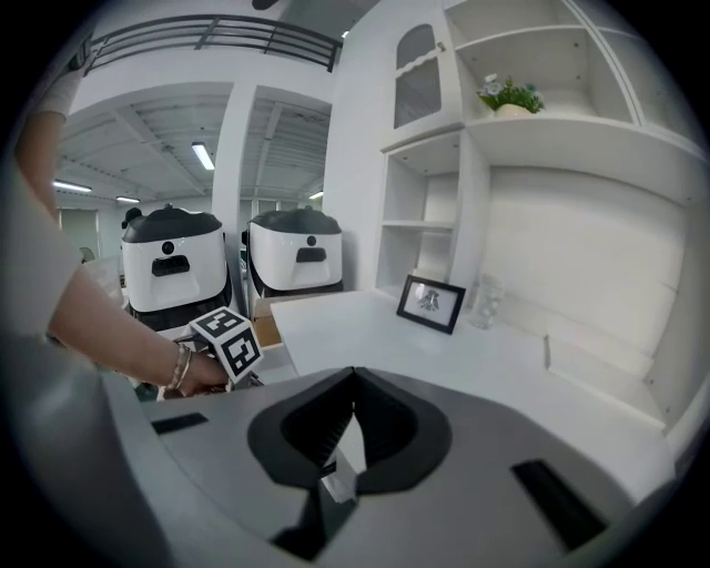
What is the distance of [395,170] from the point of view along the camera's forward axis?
50.9 cm

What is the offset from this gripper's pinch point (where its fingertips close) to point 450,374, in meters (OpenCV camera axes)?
(0.167, 0.099, 0.133)

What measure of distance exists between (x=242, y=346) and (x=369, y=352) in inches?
8.26

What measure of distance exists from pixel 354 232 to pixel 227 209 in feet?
3.54

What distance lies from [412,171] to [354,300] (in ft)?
1.76

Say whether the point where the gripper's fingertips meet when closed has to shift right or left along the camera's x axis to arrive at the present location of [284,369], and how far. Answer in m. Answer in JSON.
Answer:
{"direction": "left", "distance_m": 0.217}

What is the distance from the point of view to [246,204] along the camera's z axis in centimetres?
470.0

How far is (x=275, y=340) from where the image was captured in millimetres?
579

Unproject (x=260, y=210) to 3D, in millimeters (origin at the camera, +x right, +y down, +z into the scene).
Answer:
(-3227, -2510, 4849)

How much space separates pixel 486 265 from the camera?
1.573 ft

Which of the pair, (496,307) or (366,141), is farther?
(366,141)

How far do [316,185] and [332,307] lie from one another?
5174 mm

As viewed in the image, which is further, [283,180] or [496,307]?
[283,180]

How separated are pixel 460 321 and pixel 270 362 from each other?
1.870 ft

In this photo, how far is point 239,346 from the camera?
0.18 metres

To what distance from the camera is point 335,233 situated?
3.085 feet

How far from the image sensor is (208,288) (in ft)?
2.04

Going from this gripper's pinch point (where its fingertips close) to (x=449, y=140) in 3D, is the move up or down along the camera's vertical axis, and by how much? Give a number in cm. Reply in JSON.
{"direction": "up", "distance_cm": 43.1}

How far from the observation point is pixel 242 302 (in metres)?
1.36

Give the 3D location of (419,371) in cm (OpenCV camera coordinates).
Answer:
(10.6, 14.4, 25.0)

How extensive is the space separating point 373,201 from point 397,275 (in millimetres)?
542

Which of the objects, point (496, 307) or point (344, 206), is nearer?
point (496, 307)

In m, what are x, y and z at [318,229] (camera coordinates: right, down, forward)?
(-0.200, -0.298, 0.848)

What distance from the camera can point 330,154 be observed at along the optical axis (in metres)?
1.35

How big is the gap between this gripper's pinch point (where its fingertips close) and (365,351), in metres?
0.20

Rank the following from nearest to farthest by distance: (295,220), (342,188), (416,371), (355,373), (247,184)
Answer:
(355,373)
(416,371)
(295,220)
(342,188)
(247,184)

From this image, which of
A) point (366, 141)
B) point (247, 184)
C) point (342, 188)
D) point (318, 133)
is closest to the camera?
point (366, 141)
